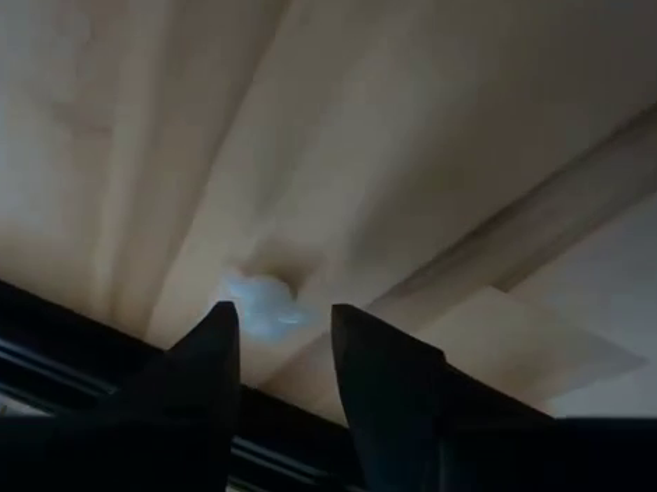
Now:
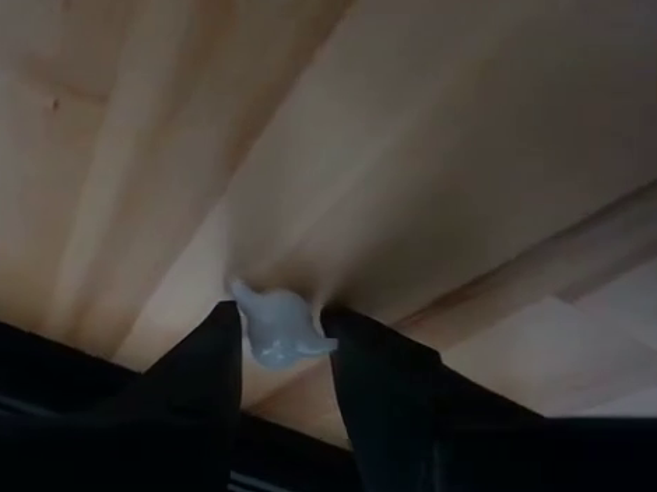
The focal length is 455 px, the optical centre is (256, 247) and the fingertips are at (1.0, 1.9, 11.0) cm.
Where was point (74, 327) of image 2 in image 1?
[111, 310]
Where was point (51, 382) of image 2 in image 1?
[96, 356]
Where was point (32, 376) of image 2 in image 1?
[82, 351]
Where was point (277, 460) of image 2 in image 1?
[287, 435]
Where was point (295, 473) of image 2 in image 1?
[304, 447]
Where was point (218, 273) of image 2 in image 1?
[216, 261]
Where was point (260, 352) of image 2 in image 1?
[257, 328]
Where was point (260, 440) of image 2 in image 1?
[272, 416]
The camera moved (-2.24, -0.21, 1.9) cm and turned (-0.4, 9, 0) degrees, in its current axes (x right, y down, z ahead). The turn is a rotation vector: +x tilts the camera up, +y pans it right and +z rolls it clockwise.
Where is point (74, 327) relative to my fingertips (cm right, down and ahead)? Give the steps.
Same point in image 1: (111, 310)
Lens distortion: small
Corrected for the turn = (111, 310) rotated by (0.4, -9, 0) degrees = (28, 311)
Parallax in x = 28 - 74 = -46 px
Pixels from centre = 28 - 256 = -228 px
Depth = (focal length * move right - pixels from centre * move ahead) / parallax = (455 * (-2.24) - (-228) * 1.9) / (-46) = (-1019.2 - (-433.2)) / (-46) = -586 / (-46) = 12.7 cm
Right of the camera = (x - centre x) * depth / focal length = (74 - 256) * 12.7 / 455 = -5.1 cm
Down from the camera = (y - centre y) * depth / focal length = (327 - 247) * 12.7 / 455 = 2.2 cm
From the fingertips = (right, down, depth) - fingertips = (-5.1, 2.2, 12.7) - (1.0, 1.9, 11.0) = (-6.1, 0.3, 1.7) cm
Between the fingers? no
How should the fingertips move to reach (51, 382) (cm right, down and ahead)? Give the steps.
Same point in image 1: (96, 356)
Lens distortion: small
Corrected for the turn = (96, 356) rotated by (0.4, -9, 0) degrees = (11, 360)
Parallax in x = 11 - 51 = -40 px
Pixels from centre = 11 - 256 = -245 px
Depth = (focal length * move right - pixels from centre * move ahead) / parallax = (455 * (-2.24) - (-245) * 1.9) / (-40) = (-1019.2 - (-465.5)) / (-40) = -553.7 / (-40) = 13.8 cm
Right of the camera = (x - centre x) * depth / focal length = (51 - 256) * 13.8 / 455 = -6.2 cm
Down from the camera = (y - centre y) * depth / focal length = (382 - 247) * 13.8 / 455 = 4.1 cm
From the fingertips = (right, down, depth) - fingertips = (-6.2, 4.1, 13.8) - (1.0, 1.9, 11.0) = (-7.2, 2.2, 2.8) cm
Between the fingers? no
